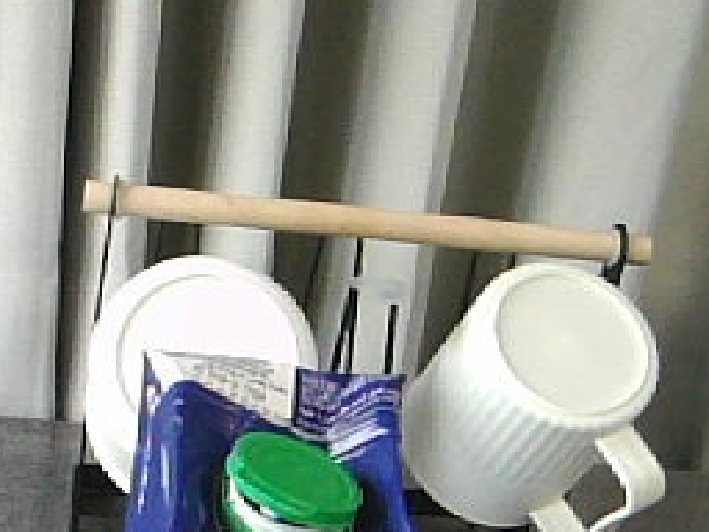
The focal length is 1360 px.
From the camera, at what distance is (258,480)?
11.12 inches

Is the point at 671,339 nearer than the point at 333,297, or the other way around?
the point at 333,297

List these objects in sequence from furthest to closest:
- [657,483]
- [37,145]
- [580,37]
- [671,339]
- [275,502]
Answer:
[671,339] → [580,37] → [37,145] → [657,483] → [275,502]

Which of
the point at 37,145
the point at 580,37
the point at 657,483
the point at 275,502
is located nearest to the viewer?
the point at 275,502

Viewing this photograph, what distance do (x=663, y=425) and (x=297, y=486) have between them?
0.590 metres

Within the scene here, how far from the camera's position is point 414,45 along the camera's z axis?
2.316 feet

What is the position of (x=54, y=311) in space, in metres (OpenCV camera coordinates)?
(-0.160, 0.024, 0.717)

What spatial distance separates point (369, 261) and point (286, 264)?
0.074 metres

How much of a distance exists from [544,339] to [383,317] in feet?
0.226

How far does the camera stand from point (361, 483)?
29.9 cm

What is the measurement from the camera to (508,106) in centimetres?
76.1

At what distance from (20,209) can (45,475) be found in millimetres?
136

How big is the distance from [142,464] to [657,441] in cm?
58.1

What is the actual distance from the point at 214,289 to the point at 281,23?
0.223 meters

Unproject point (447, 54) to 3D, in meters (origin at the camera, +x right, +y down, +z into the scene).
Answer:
(0.046, -0.107, 0.703)

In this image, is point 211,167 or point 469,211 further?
point 469,211

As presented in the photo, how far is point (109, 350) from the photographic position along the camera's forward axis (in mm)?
492

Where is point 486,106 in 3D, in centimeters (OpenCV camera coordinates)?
(7.1, -8.7, 75.9)

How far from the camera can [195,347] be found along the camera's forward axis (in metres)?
0.495

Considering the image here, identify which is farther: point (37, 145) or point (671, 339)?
point (671, 339)

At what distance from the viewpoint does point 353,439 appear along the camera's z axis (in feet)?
1.018

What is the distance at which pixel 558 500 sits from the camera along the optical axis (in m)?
0.576

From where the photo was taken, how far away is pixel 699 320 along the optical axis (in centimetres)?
82.0
